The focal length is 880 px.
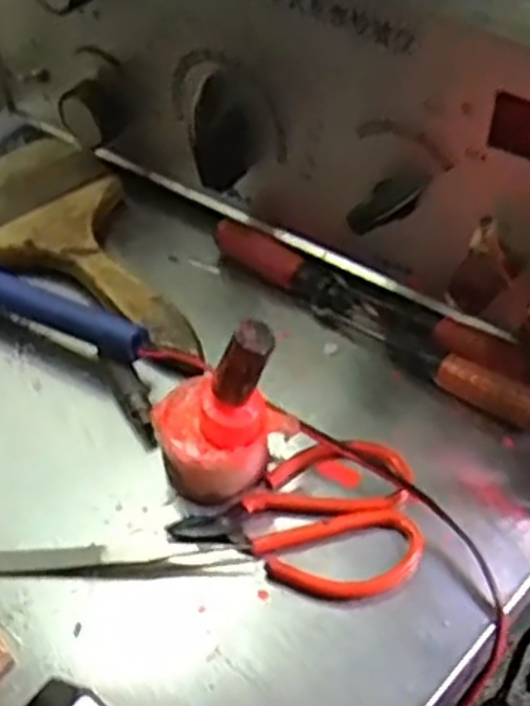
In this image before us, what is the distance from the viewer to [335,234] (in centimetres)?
47.7

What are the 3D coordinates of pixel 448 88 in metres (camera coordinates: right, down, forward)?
(0.076, -0.104, 0.384)

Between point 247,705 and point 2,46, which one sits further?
point 2,46

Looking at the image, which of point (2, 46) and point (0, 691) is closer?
point (0, 691)

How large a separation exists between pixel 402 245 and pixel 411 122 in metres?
0.064

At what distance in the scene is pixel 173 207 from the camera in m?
0.546

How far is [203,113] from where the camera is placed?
46.7cm

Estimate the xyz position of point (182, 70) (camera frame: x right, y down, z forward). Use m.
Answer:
(-0.039, -0.134, 0.475)

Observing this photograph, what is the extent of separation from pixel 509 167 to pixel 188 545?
21.0 cm

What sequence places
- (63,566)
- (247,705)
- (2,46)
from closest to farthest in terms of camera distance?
(247,705), (63,566), (2,46)

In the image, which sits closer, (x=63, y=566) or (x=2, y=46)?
(x=63, y=566)

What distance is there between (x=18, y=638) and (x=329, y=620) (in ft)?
0.422

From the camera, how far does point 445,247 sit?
0.435 meters

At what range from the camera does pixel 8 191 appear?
524mm

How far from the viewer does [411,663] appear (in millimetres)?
337

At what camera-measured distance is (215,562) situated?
37.4 centimetres

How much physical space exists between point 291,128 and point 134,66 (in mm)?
100

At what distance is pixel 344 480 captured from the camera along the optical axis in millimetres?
405

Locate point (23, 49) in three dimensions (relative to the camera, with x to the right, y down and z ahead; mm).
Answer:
(-133, -162, 547)

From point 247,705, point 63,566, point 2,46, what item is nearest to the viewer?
point 247,705

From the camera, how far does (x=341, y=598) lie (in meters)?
0.358

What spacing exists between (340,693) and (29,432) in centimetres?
19.8

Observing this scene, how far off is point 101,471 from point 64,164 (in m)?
0.209
